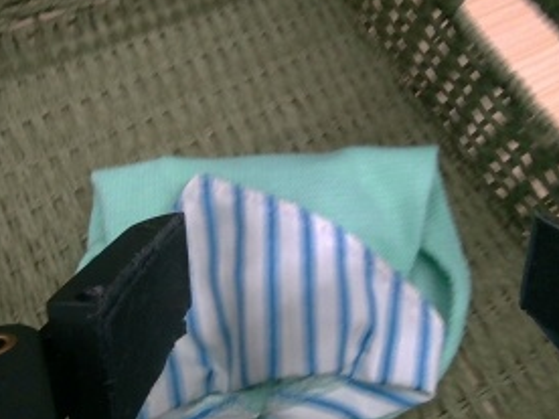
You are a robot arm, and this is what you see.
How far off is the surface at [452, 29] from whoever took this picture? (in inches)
7.5 inches
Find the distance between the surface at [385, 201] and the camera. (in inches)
7.7 inches
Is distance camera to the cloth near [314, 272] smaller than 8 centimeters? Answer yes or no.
no
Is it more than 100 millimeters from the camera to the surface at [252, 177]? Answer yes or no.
yes
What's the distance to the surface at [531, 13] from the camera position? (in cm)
27.4 centimeters
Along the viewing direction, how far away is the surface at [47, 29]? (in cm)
27.3 centimeters
